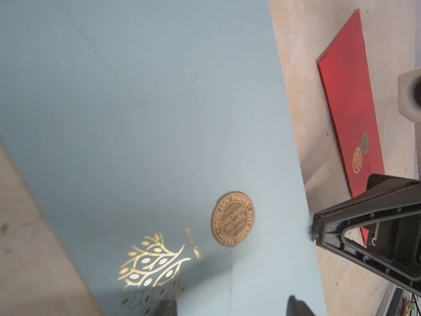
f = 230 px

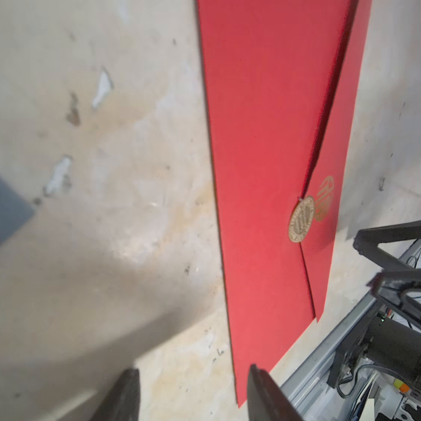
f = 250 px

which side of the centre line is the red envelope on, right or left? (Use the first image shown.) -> Right
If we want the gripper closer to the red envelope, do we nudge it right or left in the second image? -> Right
